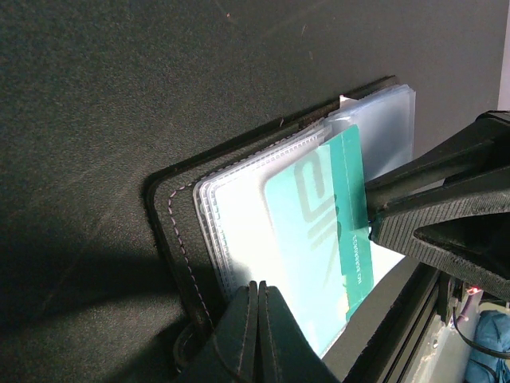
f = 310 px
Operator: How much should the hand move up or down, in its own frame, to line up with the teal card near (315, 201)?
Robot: 2.1 centimeters up.
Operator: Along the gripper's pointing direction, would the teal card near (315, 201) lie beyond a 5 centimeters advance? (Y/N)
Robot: N.
